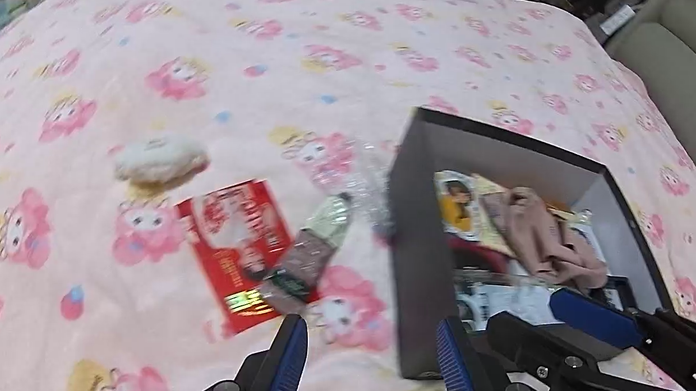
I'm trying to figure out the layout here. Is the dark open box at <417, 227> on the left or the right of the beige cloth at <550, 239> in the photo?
left

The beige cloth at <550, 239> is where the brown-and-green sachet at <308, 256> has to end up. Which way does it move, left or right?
right

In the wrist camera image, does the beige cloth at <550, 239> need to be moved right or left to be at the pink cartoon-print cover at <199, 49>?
left

